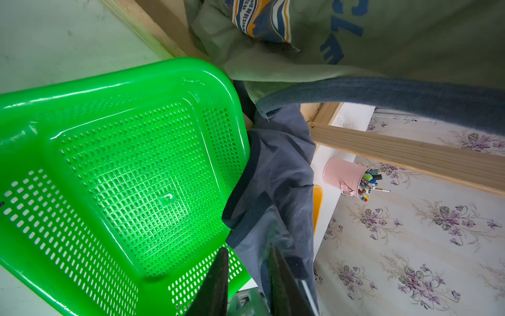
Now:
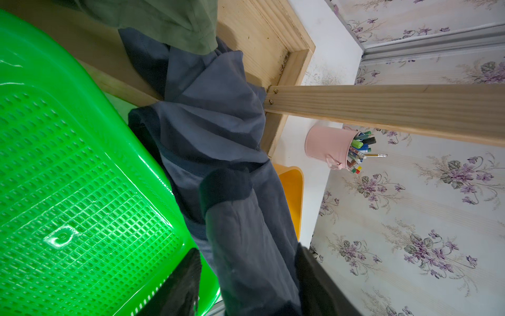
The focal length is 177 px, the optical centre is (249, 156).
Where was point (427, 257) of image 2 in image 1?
[418, 288]
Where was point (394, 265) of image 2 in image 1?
[388, 292]
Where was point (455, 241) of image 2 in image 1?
[442, 276]
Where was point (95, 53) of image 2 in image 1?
hidden
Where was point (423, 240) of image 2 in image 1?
[415, 272]
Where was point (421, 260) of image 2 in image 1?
[413, 290]
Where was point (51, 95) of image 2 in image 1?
[193, 107]
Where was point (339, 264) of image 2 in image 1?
[338, 287]
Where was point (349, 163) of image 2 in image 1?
[360, 191]
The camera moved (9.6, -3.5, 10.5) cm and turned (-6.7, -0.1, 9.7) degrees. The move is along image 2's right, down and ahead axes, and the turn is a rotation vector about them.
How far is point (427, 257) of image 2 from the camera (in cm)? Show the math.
Same point in image 1: (418, 288)
Lens distortion: small, but non-square pixels can throw off triangulation
Depth by eye ≈ 50.1 cm
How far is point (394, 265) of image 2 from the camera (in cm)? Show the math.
Same point in image 1: (388, 292)
Lens distortion: small, but non-square pixels can throw off triangulation
Depth by eye ≈ 55.3 cm
